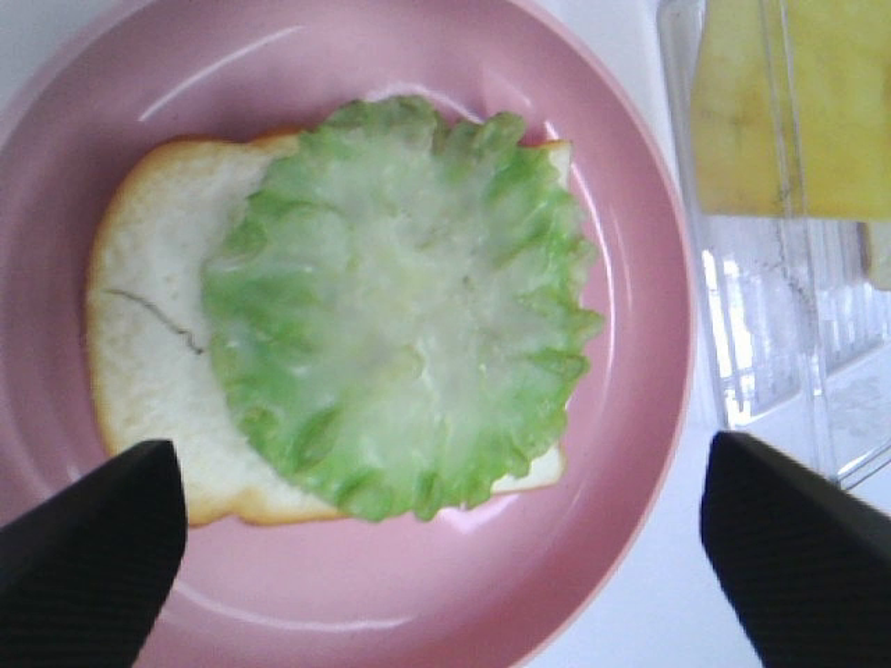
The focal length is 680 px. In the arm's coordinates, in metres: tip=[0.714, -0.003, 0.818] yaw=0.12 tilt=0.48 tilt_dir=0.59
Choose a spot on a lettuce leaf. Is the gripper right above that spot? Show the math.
Lettuce leaf: at (400, 326)
Going straight down, the gripper lands at: (341, 395)
Gap right in the image ≈ 0.017 m
Gap up in the image ≈ 0.016 m
Image right, in the arm's axes = (cos(yaw), sin(yaw)) = (cos(0.12), sin(0.12)) = (0.993, 0.120)
Image up, in the arm's axes = (-sin(yaw), cos(yaw)) = (-0.120, 0.993)
Move = gap right × image right + gap up × image up = 0.017 × (0.993, 0.120) + 0.016 × (-0.120, 0.993) = (0.015, 0.018) m
Goal = tip + move = (0.714, -0.003) + (0.015, 0.018) = (0.729, 0.015) m
Distance to move = √(0.015² + 0.018²) = 0.023 m
Lined up (within 0.02 m)? 0.023 ≥ 0.02, so no
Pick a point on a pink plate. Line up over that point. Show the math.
Pink plate: at (465, 587)
Going straight down, the gripper lands at: (341, 395)
Gap right in the image ≈ 0.049 m
Gap up in the image ≈ -0.076 m
Image right, in the arm's axes = (cos(yaw), sin(yaw)) = (cos(0.12), sin(0.12)) = (0.993, 0.120)
Image up, in the arm's axes = (-sin(yaw), cos(yaw)) = (-0.120, 0.993)
Move = gap right × image right + gap up × image up = 0.049 × (0.993, 0.120) + (-0.076) × (-0.120, 0.993) = (0.058, -0.070) m
Goal = tip + move = (0.714, -0.003) + (0.058, -0.070) = (0.772, -0.073) m
Distance to move = √(0.058² + (-0.070)²) = 0.091 m
Lined up before the move (within 0.02 m)? 0.091 ≥ 0.02, so no
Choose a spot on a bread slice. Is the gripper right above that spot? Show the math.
Bread slice: at (177, 202)
Going straight down, the gripper lands at: (341, 395)
Gap right in the image ≈ -0.036 m
Gap up in the image ≈ 0.047 m
Image right, in the arm's axes = (cos(yaw), sin(yaw)) = (cos(0.12), sin(0.12)) = (0.993, 0.120)
Image up, in the arm's axes = (-sin(yaw), cos(yaw)) = (-0.120, 0.993)
Move = gap right × image right + gap up × image up = -0.036 × (0.993, 0.120) + 0.047 × (-0.120, 0.993) = (-0.041, 0.042) m
Goal = tip + move = (0.714, -0.003) + (-0.041, 0.042) = (0.673, 0.039) m
Distance to move = √((-0.041)² + 0.042²) = 0.059 m
Lined up (within 0.02 m)? 0.059 ≥ 0.02, so no
